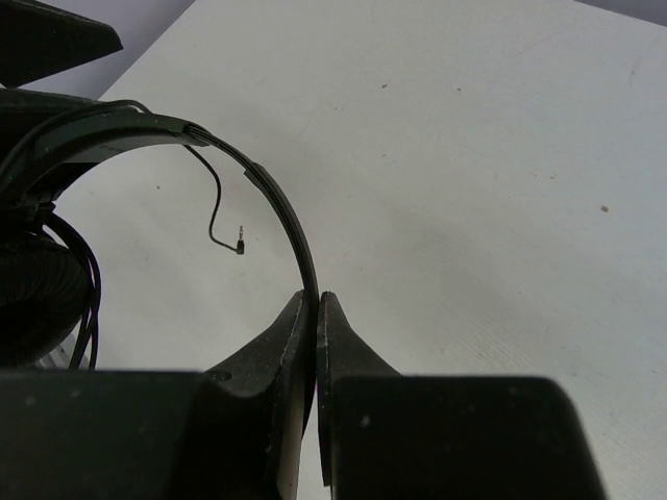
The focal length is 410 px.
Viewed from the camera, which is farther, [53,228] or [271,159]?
[271,159]

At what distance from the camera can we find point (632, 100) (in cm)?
40.9

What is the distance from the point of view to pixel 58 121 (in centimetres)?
12.2

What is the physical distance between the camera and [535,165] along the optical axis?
16.35 inches

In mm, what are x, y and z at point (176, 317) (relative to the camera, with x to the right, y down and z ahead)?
(-184, 71, 476)

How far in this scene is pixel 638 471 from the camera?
1.002 feet

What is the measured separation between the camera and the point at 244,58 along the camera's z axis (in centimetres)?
60.5

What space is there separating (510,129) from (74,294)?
1.412 feet

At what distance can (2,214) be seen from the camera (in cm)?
13.6

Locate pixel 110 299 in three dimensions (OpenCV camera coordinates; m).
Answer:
(-0.283, 0.055, 0.515)

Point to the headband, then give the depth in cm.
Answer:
[266, 188], 12.7 cm

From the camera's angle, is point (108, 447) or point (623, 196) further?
point (623, 196)

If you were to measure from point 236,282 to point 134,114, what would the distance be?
1.170 feet

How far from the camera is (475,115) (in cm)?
45.6

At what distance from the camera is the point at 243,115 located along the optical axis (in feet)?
1.849

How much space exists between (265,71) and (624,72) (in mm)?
440

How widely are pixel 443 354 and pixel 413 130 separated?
256mm
